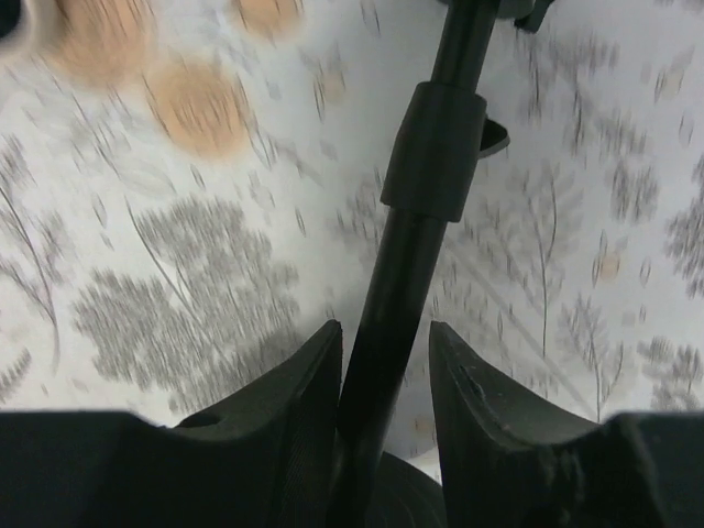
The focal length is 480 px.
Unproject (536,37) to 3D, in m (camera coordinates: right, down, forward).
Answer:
(0.057, -0.070, 0.142)

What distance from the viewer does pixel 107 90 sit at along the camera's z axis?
6.14 inches

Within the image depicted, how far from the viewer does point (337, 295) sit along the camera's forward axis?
0.583 ft

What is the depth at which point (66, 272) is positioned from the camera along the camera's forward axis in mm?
180

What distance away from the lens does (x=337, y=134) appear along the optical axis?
0.514 feet

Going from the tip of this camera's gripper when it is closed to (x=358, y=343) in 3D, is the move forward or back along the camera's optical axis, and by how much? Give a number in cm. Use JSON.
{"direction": "back", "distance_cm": 2.2}

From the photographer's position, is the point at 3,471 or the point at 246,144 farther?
the point at 246,144

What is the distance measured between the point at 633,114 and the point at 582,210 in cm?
3.4

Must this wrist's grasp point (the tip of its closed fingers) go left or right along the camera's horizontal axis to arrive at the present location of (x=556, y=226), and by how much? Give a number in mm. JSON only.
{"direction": "right", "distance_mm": 61}

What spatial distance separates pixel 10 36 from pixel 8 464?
15.1 centimetres

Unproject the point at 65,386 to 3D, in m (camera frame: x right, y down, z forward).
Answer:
(-0.115, 0.049, 0.199)

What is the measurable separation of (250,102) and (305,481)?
119 mm

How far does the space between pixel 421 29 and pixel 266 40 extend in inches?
1.87

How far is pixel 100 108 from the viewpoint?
0.16m

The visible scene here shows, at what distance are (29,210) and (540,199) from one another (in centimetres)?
17.7

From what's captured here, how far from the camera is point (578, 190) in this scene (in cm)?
15.9

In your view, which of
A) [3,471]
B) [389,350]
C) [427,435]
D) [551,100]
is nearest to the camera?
[3,471]

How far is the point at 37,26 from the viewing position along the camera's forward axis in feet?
0.49

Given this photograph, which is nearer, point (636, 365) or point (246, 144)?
point (246, 144)

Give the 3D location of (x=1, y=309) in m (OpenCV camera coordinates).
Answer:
(-0.131, 0.017, 0.187)

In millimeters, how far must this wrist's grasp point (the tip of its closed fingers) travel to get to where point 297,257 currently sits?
45

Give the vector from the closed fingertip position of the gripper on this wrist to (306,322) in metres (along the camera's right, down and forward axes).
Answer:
(-0.028, 0.002, 0.034)

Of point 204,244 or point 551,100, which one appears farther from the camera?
point 204,244

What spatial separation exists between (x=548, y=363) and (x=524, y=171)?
79 mm

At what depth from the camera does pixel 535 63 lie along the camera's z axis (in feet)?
0.48

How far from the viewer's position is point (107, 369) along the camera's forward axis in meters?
0.20

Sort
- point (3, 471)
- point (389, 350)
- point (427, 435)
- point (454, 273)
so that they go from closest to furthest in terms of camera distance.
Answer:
point (3, 471)
point (389, 350)
point (454, 273)
point (427, 435)
